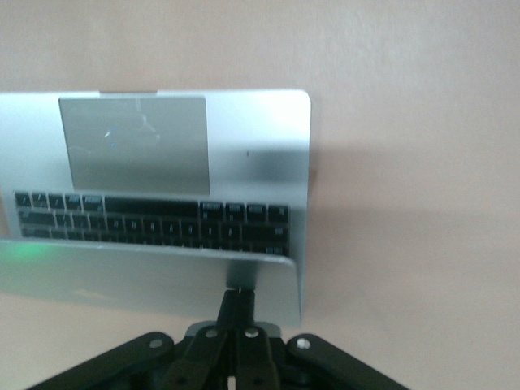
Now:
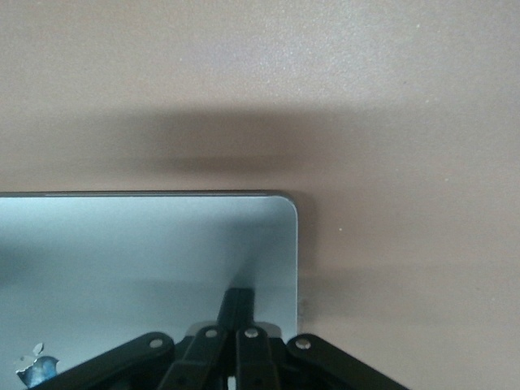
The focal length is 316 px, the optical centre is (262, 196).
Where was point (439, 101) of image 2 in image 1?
[399, 34]
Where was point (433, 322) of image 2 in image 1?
[398, 188]
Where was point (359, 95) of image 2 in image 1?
[350, 30]
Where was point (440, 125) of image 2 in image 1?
[400, 49]
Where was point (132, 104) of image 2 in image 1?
[214, 36]
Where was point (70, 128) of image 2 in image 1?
[175, 51]
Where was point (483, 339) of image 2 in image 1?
[432, 201]
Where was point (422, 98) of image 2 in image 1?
[388, 32]
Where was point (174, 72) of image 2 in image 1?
[241, 16]
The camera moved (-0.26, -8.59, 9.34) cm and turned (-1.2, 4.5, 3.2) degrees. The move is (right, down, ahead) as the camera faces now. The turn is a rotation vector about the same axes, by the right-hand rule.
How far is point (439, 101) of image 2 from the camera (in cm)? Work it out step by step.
Same point in image 1: (399, 34)
Lens distortion: small
With the camera's turn undone = (399, 34) rotated by (1.2, -4.5, -3.2) degrees = (363, 24)
Disparity in y = 24 - 101 = -77 px
Pixels from centre = 24 - 196 = -172 px
Depth = (focal length · move down - pixels from centre · move ahead) / disparity = (316 · (-8.59) - (-172) · 9.34) / (-77) = (-2714.44 - (-1606.48)) / (-77) = -1107.96 / (-77) = 14.4 cm
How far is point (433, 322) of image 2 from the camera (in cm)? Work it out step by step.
Same point in image 1: (398, 188)
Lens distortion: small
With the camera's turn undone = (398, 188) rotated by (1.2, -4.5, -3.2) degrees = (369, 175)
Disparity in y = 175 - 322 = -147 px
Pixels from centre = 175 - 196 = -21 px
Depth = (focal length · move down - pixels from centre · move ahead) / disparity = (316 · (-8.59) - (-21) · 9.34) / (-147) = (-2714.44 - (-196.14)) / (-147) = -2518.3 / (-147) = 17.1 cm
